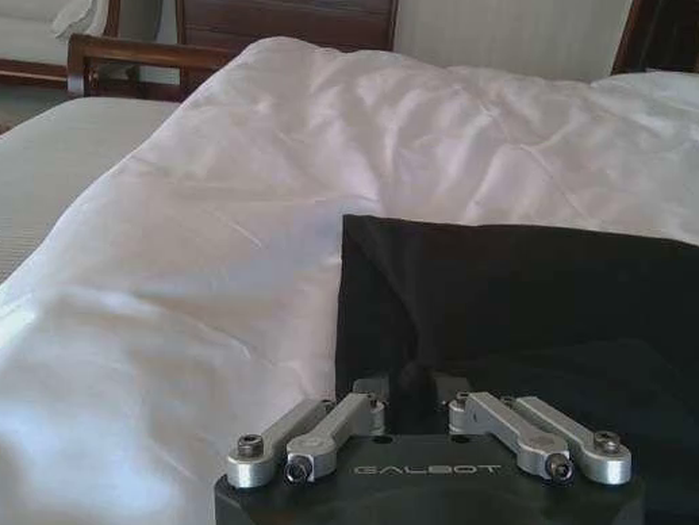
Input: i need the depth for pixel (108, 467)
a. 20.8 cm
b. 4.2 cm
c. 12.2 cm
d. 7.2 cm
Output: a. 20.8 cm
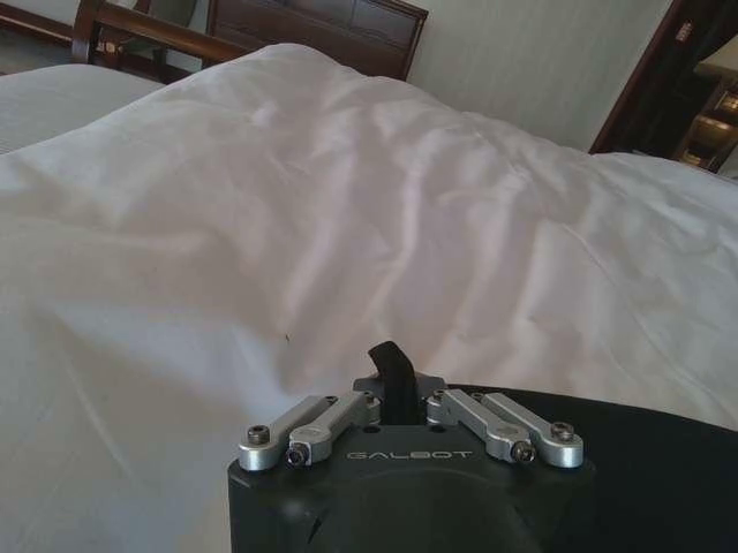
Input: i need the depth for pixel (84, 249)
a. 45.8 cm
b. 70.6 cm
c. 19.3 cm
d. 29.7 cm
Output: c. 19.3 cm
